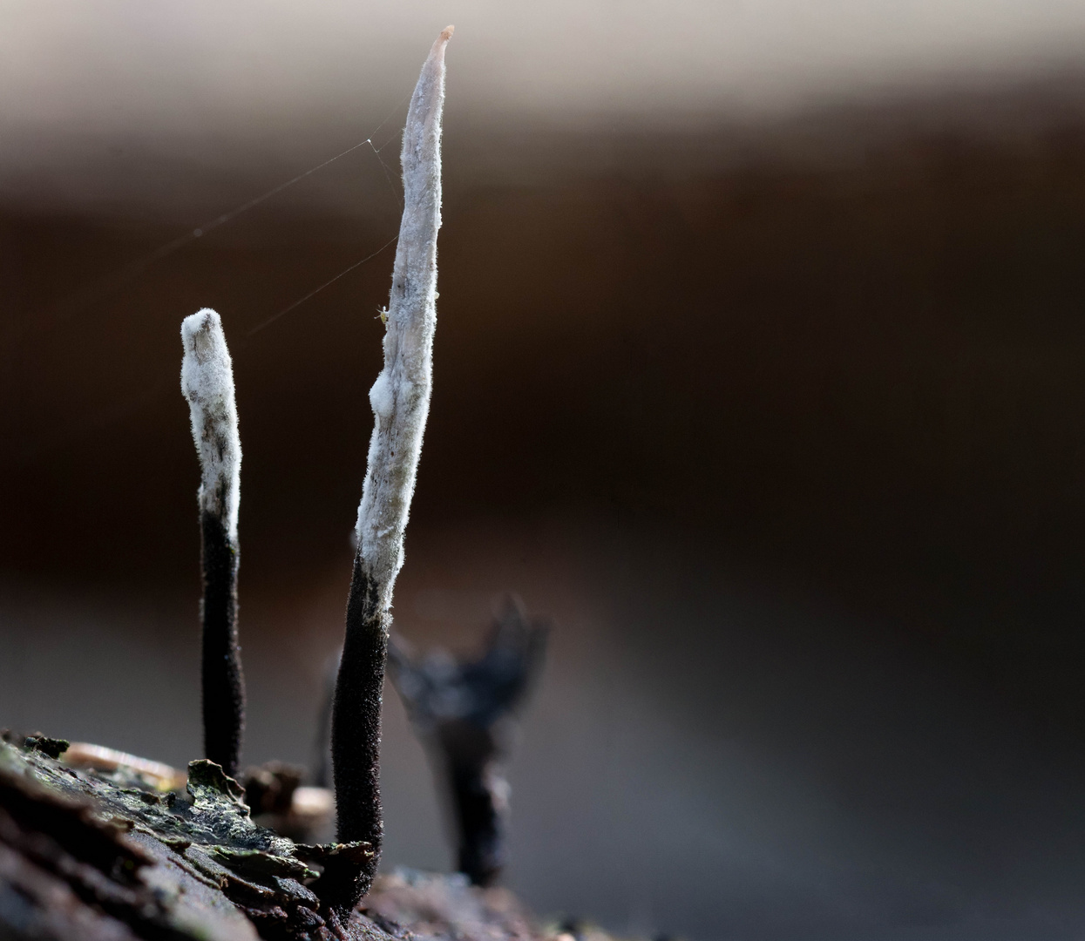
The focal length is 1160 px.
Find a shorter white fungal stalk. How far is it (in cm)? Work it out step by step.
Location: (217, 532)
Opposite edges: (207, 310), (227, 773)
Apparent size = sqrt((227 - 207)**2 + (773 - 310)**2) = 463 px
Real size ~ 2.4 cm
Depth = focal length * real size / apparent size = 1160 * 2.4 / 463 = 6.0 cm
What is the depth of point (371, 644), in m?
0.056
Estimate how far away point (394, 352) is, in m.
0.054
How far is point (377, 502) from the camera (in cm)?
5.5
